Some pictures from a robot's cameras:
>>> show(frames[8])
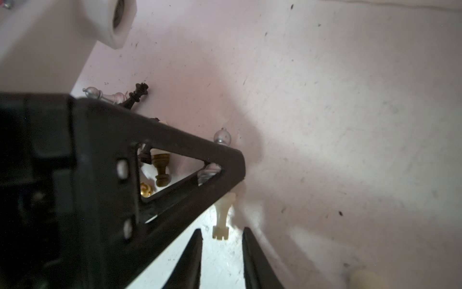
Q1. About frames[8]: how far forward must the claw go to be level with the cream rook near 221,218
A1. 1.4 cm.

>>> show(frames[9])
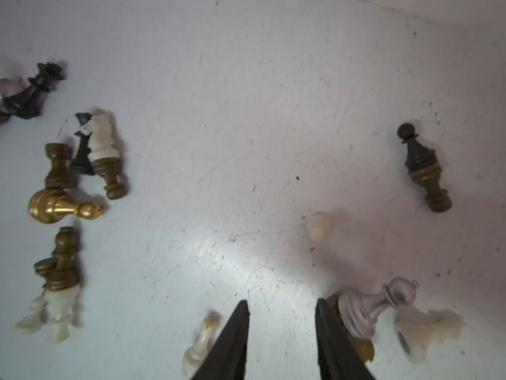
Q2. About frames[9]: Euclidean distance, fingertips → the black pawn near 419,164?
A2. 10.1 cm.

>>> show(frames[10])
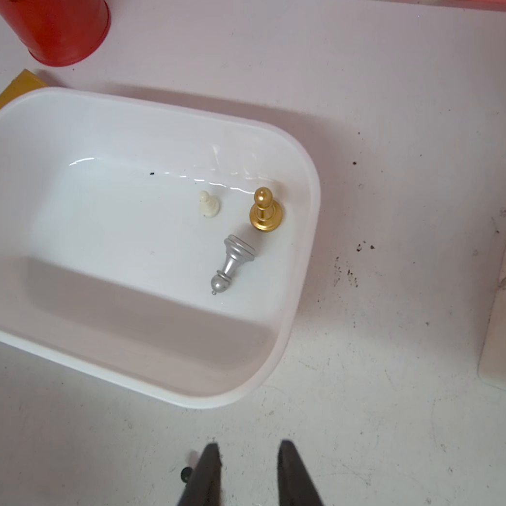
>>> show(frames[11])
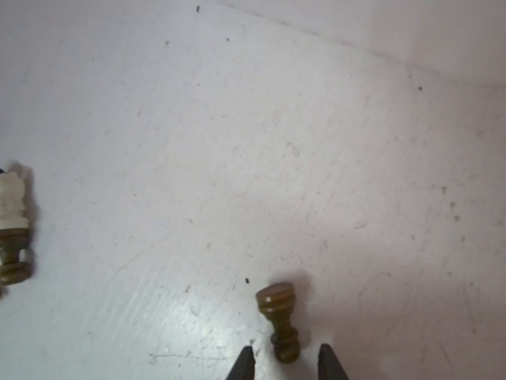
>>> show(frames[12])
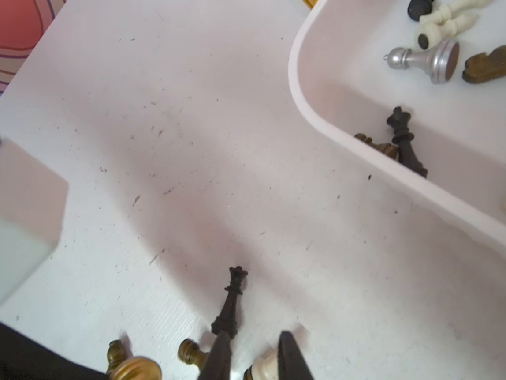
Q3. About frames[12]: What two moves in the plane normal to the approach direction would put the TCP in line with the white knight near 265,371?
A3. Right 0.5 cm, then down 8.9 cm.

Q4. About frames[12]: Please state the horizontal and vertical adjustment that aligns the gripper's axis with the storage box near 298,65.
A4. Right 2.3 cm, then up 6.6 cm.

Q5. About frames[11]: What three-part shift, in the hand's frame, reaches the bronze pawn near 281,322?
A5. Left 0.3 cm, then up 0.7 cm, then forward 0.9 cm.

